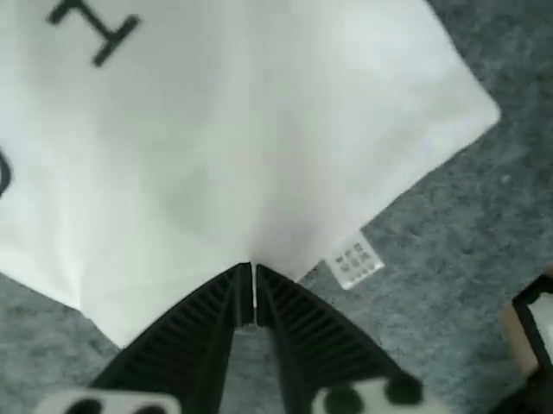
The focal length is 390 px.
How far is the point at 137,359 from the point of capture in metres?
0.087

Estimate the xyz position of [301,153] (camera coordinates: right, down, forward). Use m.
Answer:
(0.010, -0.019, 0.139)

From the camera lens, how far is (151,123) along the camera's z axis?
0.138 meters

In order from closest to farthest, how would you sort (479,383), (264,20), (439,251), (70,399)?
(70,399) → (264,20) → (439,251) → (479,383)

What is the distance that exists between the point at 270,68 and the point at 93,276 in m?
0.107

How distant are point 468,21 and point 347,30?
41mm

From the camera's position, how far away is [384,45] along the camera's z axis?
12.2 centimetres

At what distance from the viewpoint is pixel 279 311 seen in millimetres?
106

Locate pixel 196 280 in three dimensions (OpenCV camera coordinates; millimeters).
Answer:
(-32, 30, 160)

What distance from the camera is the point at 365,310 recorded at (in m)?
0.182

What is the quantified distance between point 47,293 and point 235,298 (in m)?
0.100

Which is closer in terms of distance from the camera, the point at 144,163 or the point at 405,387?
the point at 405,387

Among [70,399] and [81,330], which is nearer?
[70,399]

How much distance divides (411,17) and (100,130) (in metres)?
0.112

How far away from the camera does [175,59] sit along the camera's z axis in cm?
13.0

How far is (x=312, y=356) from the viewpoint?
3.48 inches

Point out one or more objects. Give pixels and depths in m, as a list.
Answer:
- white shirt (258, 130): 0.136 m

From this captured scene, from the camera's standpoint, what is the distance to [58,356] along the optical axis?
0.191 metres
